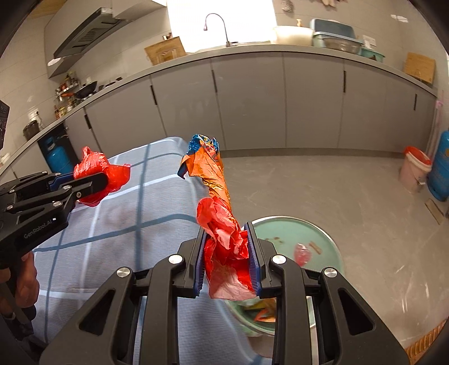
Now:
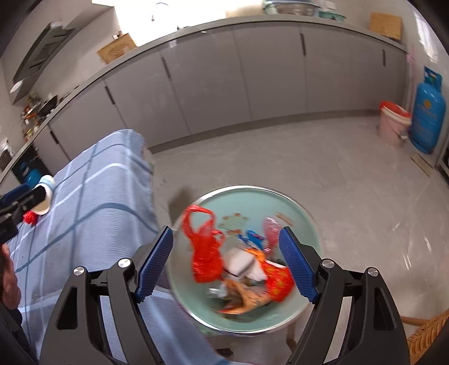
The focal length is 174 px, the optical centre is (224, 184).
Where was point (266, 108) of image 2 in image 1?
[301, 138]
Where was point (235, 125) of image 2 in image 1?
[269, 149]
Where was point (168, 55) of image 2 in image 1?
[218, 69]
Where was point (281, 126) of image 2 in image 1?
[311, 157]
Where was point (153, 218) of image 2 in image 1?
hidden
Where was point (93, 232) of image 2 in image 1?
[168, 239]
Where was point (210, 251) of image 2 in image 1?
hidden
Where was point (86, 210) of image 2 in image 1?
[152, 215]
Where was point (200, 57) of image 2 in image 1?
[248, 78]
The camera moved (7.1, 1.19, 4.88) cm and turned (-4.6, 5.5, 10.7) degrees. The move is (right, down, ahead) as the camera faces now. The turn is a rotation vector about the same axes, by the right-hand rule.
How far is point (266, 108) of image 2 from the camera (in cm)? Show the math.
In image 1: (301, 138)
Lens distortion: too large to triangulate
Depth by eye ≈ 102.3 cm
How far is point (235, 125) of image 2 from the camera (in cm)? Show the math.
In image 1: (269, 149)
Lens distortion: small
Without the rotation = (269, 149) rotated by (4.6, -5.5, -10.7) degrees = (244, 129)
Disparity in x = 244 − 235 = 9 px, too small to triangulate
Depth by eye ≈ 111.2 cm
